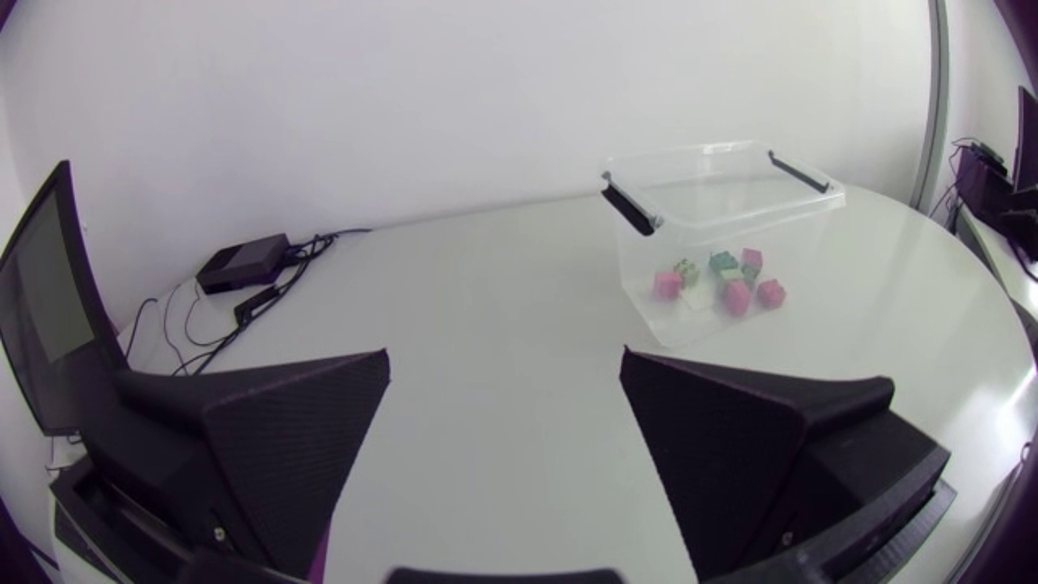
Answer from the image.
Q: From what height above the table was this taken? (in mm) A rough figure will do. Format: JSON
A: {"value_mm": 331}
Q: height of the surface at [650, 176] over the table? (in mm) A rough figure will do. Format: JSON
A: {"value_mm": 148}
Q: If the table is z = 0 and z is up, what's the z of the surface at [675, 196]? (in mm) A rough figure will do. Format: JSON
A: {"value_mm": 116}
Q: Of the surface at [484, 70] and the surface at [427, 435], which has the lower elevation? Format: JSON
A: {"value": "surface at [427, 435]"}
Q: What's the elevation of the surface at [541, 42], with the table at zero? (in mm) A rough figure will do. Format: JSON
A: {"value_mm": 317}
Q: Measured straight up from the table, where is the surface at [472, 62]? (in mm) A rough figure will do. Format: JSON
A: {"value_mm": 297}
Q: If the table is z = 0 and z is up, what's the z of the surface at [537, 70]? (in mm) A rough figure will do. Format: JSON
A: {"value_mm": 264}
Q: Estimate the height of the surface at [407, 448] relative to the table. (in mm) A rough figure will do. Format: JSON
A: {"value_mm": 0}
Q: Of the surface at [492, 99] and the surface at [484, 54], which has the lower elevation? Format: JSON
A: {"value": "surface at [492, 99]"}
